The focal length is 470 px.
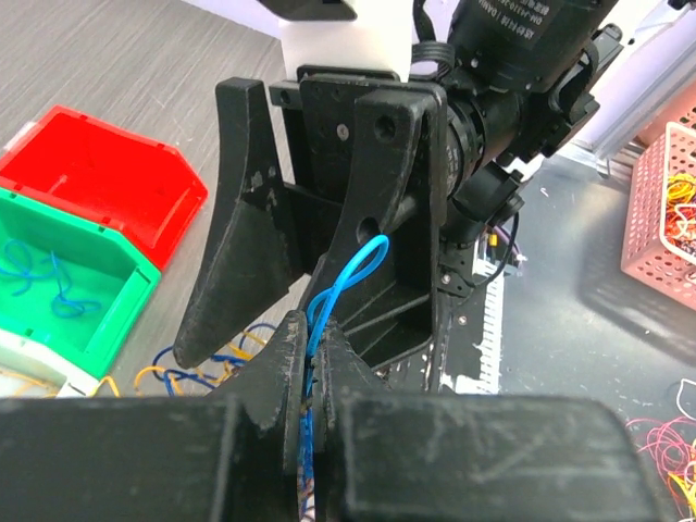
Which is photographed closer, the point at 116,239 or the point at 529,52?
the point at 529,52

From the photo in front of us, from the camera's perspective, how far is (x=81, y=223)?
0.421m

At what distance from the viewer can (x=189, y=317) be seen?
189 millimetres

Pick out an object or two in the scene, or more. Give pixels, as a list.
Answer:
- single blue strand (348, 273)

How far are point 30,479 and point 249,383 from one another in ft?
0.189

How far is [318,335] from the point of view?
118 millimetres

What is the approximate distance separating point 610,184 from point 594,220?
0.345ft

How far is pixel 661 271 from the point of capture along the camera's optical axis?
2.200 ft

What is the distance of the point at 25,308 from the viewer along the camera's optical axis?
43.8cm

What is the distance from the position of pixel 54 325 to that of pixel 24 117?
29.2 cm

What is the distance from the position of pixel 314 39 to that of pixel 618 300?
0.648 meters

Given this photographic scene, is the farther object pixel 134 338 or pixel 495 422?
pixel 134 338

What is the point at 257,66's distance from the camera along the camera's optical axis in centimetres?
72.4

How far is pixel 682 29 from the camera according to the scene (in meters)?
0.691

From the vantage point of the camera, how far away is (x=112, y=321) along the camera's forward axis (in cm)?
41.8

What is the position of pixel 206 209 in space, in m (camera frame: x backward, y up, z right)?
(-0.562, 0.063, -0.174)

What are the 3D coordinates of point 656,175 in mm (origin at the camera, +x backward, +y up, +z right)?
(-739, 129, 463)

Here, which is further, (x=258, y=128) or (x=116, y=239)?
(x=116, y=239)
